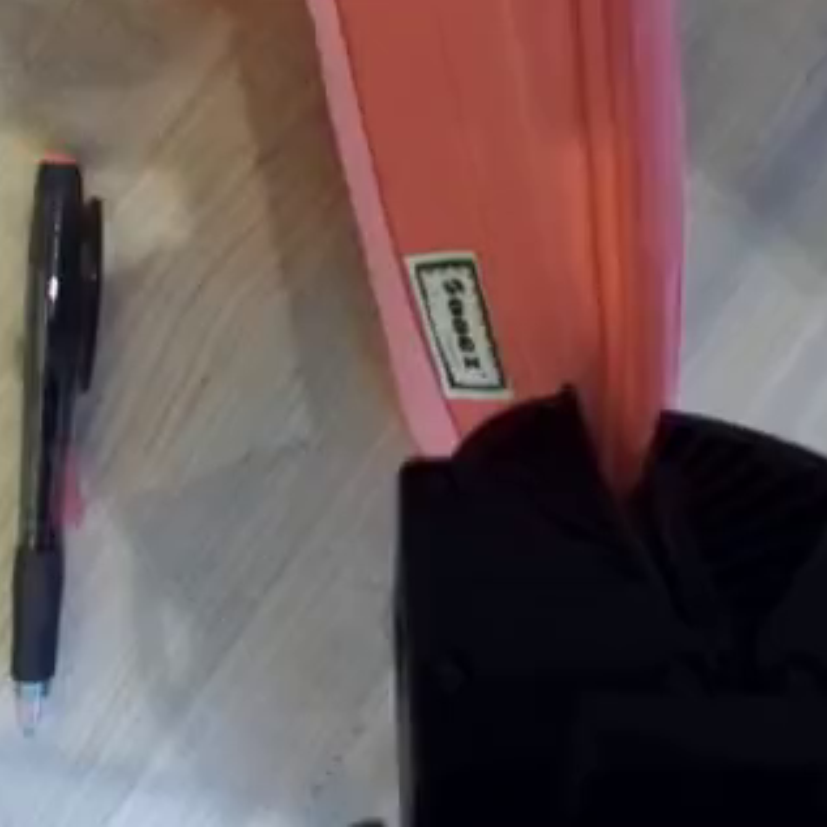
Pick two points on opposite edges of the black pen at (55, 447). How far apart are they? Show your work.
True span ≈ 13.3 cm
Edge pixels: (43, 698), (70, 161)
Span in pixels = √((70 − 43)² + (698 − 161)²) = 538 px
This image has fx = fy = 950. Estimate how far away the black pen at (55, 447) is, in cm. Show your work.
Distance = focal length × true span / span in pixels = 950 × 13.3 / 538 = 23.5 cm
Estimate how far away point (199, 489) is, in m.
0.25
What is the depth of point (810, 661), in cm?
10.6
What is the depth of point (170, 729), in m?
0.26
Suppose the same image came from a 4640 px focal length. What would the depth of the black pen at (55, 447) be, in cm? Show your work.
Distance = focal length × true span / span in pixels = 4640 × 13.3 / 538 = 114.7 cm
